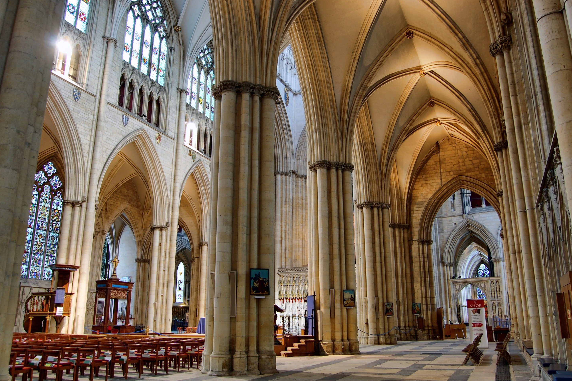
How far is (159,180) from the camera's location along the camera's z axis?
24164mm

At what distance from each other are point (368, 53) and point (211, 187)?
35.1ft

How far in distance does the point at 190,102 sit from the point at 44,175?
8.79m

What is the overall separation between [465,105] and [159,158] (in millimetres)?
15876

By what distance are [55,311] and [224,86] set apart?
39.0ft

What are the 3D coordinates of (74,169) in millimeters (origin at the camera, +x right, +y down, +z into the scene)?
(-8934, -890, 19436)

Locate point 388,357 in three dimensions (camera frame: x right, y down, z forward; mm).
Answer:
(3047, 4954, 13575)

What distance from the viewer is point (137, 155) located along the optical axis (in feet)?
80.6

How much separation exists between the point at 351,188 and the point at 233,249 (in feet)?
25.9

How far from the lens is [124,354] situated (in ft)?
31.6

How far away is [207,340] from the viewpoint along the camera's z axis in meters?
10.6

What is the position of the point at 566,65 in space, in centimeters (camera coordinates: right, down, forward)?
(303, -135, 491)

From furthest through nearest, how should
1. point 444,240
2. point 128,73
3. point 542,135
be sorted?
point 444,240, point 128,73, point 542,135

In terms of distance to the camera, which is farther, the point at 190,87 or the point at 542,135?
the point at 190,87

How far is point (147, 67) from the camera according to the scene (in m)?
24.0

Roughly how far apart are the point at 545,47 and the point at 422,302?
85.1 feet

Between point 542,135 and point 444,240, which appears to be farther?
point 444,240

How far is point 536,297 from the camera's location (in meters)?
9.99

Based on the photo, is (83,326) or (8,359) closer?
(8,359)

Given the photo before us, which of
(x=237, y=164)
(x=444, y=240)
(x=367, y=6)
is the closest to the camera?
(x=237, y=164)

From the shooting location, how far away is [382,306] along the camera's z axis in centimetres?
2222

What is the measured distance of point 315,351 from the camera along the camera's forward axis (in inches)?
601

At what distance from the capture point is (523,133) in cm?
1026
